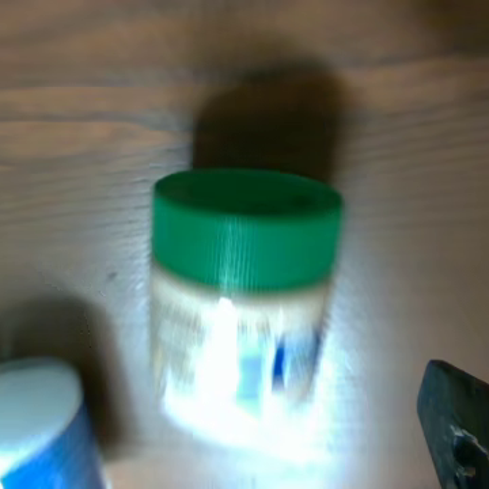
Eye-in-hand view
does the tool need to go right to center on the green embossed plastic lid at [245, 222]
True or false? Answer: True.
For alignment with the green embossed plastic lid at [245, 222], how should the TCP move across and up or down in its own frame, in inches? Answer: Right: 0.6 in, then up: 1.1 in.
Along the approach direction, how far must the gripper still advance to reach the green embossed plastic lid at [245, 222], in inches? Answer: 1.5 in.
